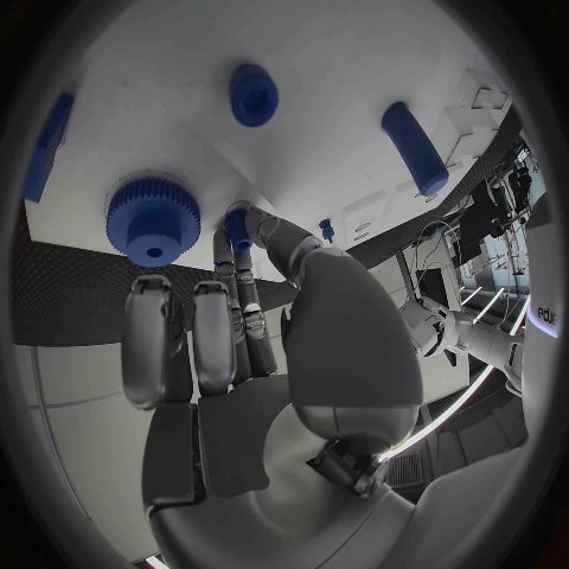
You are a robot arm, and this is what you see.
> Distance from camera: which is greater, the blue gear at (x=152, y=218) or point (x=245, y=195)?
It would be point (x=245, y=195).
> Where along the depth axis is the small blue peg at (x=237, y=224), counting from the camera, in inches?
Somewhere near 4.5 in.
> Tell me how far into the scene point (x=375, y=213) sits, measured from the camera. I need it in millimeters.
Maybe 179 mm.
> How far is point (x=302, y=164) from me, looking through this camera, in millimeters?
Around 92 mm.
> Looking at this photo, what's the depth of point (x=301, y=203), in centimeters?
Its depth is about 13.2 cm.
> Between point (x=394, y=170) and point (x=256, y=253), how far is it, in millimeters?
My estimate is 164 mm.
